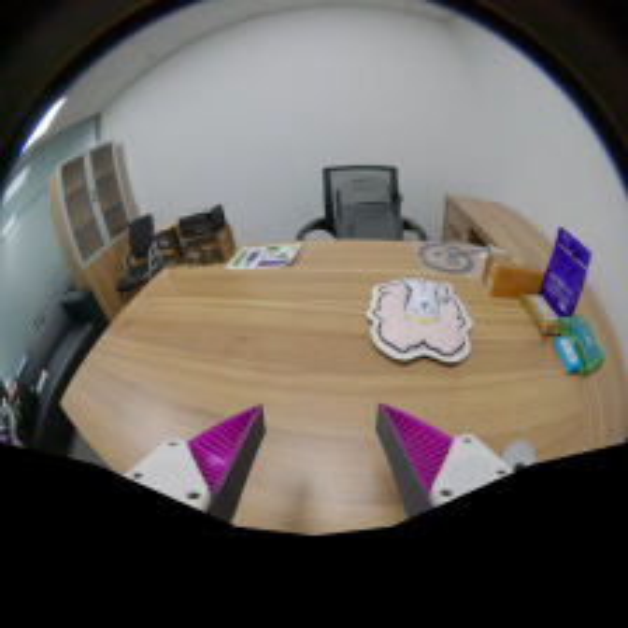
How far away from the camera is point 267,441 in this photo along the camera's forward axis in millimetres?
276

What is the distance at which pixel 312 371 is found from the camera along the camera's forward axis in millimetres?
357

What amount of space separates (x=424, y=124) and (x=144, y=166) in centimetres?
246.5

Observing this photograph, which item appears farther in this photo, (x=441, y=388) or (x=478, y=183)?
(x=478, y=183)

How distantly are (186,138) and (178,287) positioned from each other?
1762 mm

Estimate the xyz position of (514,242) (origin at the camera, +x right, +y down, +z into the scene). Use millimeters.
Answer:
(729, -258, 635)

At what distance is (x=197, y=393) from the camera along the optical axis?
0.34 metres

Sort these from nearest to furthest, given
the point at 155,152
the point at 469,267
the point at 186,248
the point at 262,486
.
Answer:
the point at 262,486
the point at 469,267
the point at 186,248
the point at 155,152

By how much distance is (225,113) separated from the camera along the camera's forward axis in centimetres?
129.4

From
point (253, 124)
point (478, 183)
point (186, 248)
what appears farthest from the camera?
point (253, 124)

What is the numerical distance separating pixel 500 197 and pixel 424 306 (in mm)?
1682

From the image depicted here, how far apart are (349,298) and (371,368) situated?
0.578 feet

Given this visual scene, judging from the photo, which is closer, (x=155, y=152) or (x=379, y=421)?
(x=379, y=421)

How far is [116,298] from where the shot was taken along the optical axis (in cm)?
179.6

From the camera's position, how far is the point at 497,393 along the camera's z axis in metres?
0.27

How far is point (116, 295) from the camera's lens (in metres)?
1.79

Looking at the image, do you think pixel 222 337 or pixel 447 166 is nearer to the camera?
pixel 222 337

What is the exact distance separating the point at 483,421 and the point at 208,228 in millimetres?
766

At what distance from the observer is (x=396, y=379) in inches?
12.82

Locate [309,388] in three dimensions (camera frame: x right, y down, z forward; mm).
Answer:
(-7, 105, 335)

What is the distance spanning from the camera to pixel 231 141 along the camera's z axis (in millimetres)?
1459

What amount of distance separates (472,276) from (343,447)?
1.591 feet

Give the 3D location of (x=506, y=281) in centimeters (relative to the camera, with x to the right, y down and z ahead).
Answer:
(40.9, -6.8, 40.0)
